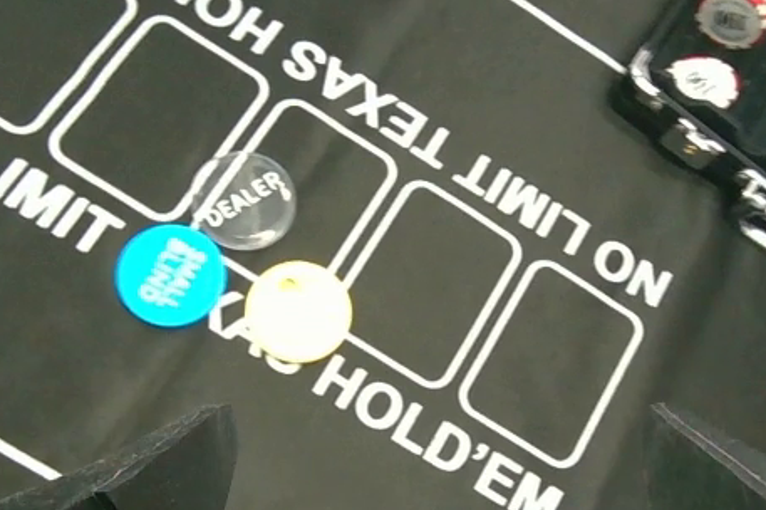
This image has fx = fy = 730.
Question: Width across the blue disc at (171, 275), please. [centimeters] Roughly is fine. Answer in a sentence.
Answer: The blue disc at (171, 275) is roughly 5 cm across.

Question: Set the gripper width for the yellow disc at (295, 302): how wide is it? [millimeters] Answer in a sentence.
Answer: From the image, the width of the yellow disc at (295, 302) is estimated at 51 mm.

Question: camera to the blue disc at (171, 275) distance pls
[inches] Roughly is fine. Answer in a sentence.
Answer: Measured from the camera, the blue disc at (171, 275) is 14 in away.

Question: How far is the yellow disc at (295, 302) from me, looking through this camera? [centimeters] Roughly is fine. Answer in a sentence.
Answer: From the viewpoint of this photo, the yellow disc at (295, 302) is 36 cm away.

